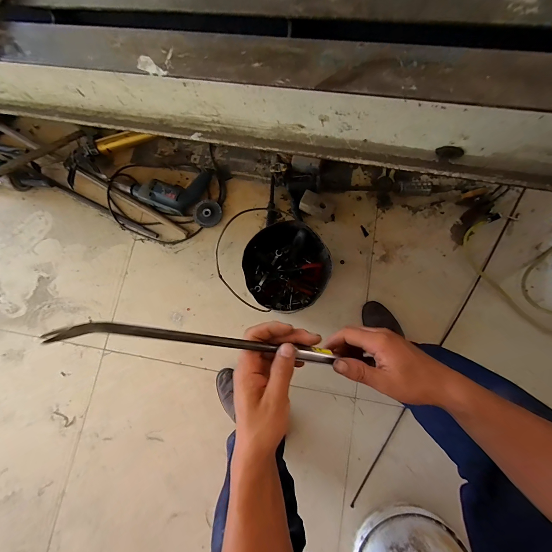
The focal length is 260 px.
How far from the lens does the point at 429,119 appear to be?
0.377 metres

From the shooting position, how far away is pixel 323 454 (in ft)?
2.603

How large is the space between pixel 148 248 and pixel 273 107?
678 millimetres

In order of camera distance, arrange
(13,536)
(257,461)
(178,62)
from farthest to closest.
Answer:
(13,536), (178,62), (257,461)

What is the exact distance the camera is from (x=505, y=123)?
0.351m

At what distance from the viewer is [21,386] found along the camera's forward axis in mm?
847

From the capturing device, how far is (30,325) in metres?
0.884

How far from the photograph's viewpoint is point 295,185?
910 millimetres

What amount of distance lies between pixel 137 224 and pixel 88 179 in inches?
9.39

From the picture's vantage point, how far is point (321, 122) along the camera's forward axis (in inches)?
17.12

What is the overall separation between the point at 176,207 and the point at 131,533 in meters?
0.993

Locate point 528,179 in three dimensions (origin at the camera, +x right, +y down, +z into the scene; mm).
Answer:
(389, -148, 407)

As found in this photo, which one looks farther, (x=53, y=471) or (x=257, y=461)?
(x=53, y=471)

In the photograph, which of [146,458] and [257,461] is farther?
[146,458]

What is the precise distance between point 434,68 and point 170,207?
2.647ft

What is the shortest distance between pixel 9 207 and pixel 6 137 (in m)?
0.265

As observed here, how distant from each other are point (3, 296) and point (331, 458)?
121.1cm

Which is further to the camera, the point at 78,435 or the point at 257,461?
the point at 78,435

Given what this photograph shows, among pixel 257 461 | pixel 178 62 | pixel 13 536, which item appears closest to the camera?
pixel 257 461

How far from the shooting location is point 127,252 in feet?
3.016

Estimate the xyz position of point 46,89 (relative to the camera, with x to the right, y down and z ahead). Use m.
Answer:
(-0.467, -0.379, 0.539)

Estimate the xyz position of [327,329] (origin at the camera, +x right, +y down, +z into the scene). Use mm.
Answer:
(165, 171, 850)

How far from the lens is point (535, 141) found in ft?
1.220
